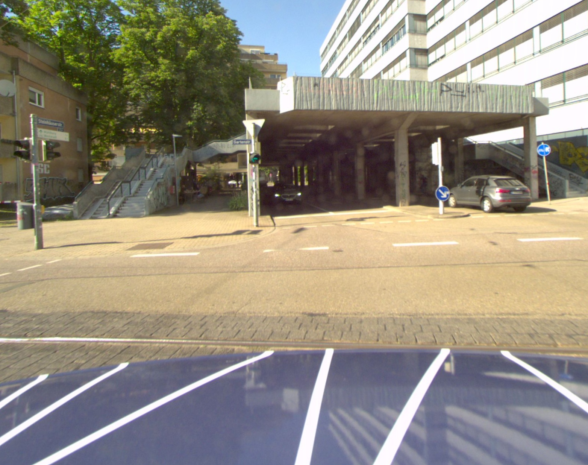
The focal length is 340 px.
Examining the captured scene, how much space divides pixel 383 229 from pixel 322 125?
9901 mm

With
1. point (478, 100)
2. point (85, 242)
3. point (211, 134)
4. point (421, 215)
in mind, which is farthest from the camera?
point (211, 134)

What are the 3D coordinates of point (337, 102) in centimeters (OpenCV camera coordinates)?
(207, -600, 1500)

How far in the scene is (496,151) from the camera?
74.4 ft

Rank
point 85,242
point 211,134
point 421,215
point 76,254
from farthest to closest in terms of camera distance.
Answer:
point 211,134 > point 421,215 > point 85,242 > point 76,254

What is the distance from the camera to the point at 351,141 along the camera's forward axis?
81.3 feet

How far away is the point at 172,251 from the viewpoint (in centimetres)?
968

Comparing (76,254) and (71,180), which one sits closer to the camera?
(76,254)

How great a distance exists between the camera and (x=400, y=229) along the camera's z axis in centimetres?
1102

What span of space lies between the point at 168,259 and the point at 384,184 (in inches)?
1399

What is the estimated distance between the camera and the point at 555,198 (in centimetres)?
1816

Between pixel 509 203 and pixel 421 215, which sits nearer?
pixel 509 203

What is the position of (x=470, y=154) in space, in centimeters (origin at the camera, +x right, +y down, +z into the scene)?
(1345, -581, 2399)

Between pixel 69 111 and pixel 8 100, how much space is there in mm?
7132

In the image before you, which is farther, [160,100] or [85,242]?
[160,100]

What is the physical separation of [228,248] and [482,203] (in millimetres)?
10762

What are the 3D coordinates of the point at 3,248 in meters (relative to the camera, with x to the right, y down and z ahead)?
(-8.36, 0.34, 11.25)

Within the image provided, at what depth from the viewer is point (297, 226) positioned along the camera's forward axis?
13.5 meters

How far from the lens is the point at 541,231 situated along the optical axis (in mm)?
9270

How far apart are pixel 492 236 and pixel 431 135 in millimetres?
19646

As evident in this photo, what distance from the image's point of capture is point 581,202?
15.7 m

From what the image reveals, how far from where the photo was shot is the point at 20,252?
34.5 ft

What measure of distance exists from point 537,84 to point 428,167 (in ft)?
40.9
